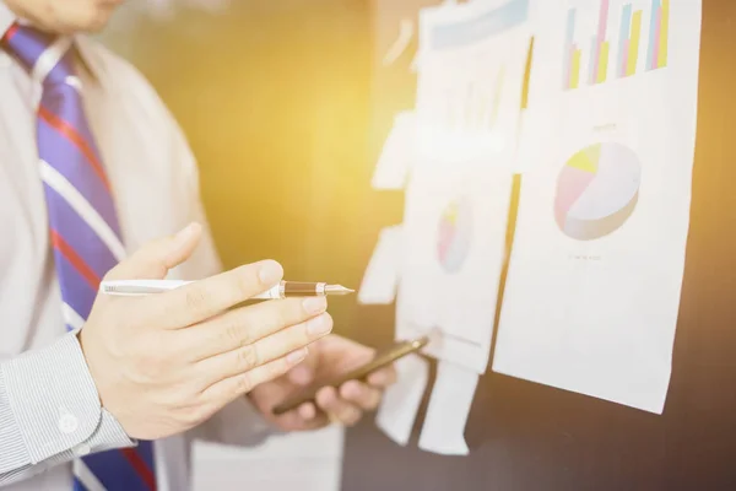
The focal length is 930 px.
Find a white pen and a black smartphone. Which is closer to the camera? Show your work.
White pen: at (266, 295), depth ≈ 49.1 cm
Black smartphone: at (356, 372), depth ≈ 60.2 cm
Comparison: 49.1 < 60.2
Answer: white pen
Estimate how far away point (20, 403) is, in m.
0.525
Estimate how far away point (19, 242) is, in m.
0.606
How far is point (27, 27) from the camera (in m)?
0.632
